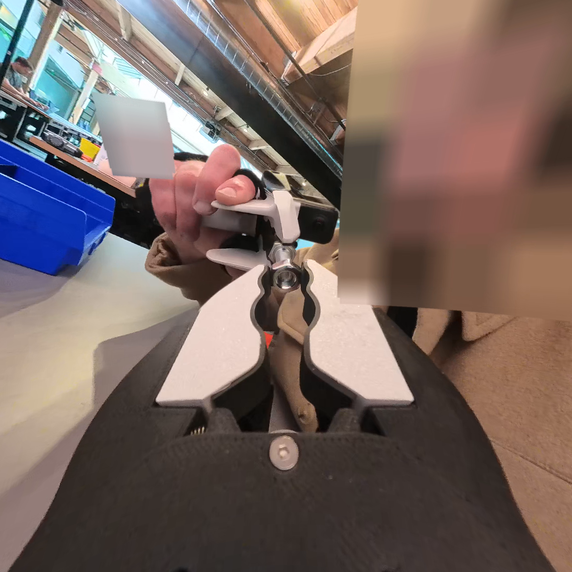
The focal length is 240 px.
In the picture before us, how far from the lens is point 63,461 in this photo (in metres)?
0.16

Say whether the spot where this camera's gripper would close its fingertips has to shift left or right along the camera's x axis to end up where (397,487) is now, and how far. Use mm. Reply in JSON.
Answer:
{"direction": "right", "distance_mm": 21}

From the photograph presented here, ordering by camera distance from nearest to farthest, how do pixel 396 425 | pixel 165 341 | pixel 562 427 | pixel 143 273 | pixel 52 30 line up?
1. pixel 396 425
2. pixel 165 341
3. pixel 562 427
4. pixel 143 273
5. pixel 52 30

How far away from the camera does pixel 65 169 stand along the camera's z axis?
1.37 metres

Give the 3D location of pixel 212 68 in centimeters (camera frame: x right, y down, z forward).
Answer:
(-104.1, -306.4, 338.8)

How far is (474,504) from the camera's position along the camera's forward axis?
4.5cm

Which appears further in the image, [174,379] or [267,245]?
[267,245]

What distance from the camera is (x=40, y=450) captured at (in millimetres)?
159

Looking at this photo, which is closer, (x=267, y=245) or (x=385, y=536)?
(x=385, y=536)

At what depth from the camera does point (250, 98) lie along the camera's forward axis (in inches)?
145.52

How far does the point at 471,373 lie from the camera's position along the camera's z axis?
22.6 centimetres

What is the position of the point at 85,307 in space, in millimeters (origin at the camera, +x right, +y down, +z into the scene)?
(-256, 27, 307)

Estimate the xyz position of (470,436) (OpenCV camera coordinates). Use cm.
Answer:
(4.2, 3.5, 5.5)

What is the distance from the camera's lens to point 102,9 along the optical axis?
15.732 feet

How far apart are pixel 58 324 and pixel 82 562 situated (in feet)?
1.01

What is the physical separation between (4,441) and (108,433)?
0.18 metres

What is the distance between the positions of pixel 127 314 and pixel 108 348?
0.282 ft

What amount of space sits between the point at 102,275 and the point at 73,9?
7.84m

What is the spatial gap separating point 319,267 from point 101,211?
534mm

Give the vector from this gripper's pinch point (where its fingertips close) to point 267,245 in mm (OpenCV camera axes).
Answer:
(-17, -25, 69)

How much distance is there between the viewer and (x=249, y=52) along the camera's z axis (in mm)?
3155

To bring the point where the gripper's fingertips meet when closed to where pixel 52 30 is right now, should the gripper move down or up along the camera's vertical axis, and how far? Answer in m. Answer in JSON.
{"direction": "up", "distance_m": 4.925}

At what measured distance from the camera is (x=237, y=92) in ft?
11.87

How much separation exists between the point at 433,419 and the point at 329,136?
5100 millimetres

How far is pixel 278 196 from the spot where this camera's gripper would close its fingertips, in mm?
63

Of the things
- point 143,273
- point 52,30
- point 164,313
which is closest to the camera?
point 164,313

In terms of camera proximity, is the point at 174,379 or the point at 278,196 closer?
the point at 174,379
